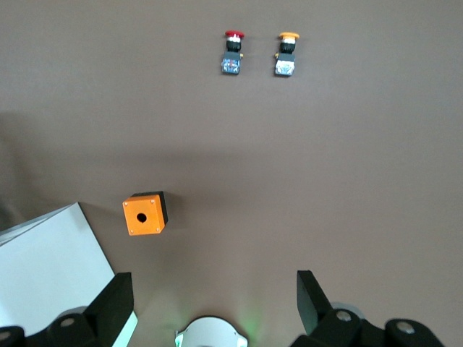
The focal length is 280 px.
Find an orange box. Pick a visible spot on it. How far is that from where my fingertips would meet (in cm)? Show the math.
Where the fingertips would meet: at (214, 276), depth ≈ 16.4 cm
Orange box: at (145, 211), depth ≈ 59.5 cm
Forward = object depth − fingertip depth = 59.5 − 16.4 = 43.1 cm
Right of the fingertips ≈ -17.5 cm
Down from the fingertips ≈ 1.9 cm
Distance = √(forward² + right² + down²) = √(43.1² + (-17.5)² + 1.9²) = 46.6 cm
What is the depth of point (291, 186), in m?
0.632
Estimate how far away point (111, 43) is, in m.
0.580
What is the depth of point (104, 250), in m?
0.695
